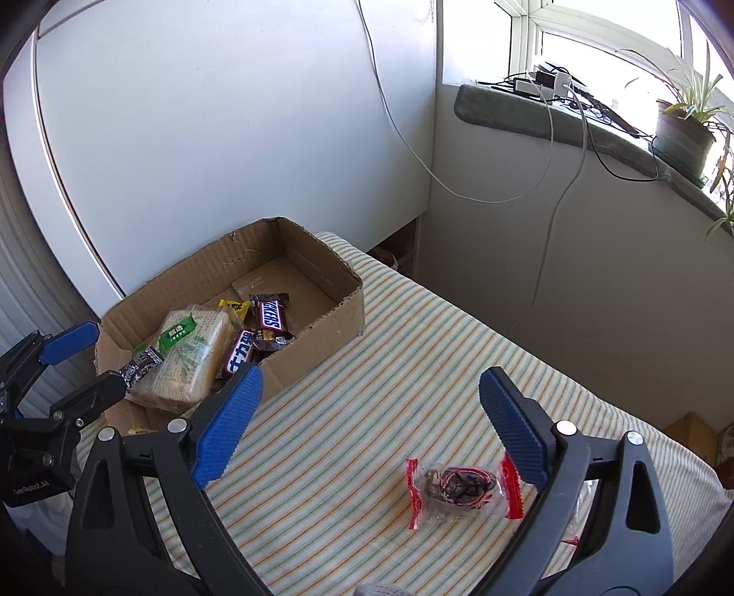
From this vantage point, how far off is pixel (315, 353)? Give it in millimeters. 228
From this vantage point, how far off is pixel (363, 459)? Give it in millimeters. 188
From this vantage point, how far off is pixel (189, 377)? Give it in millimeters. 190
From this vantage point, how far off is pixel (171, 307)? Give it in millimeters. 269
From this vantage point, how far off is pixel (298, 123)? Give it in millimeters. 306
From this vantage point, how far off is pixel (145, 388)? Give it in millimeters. 179
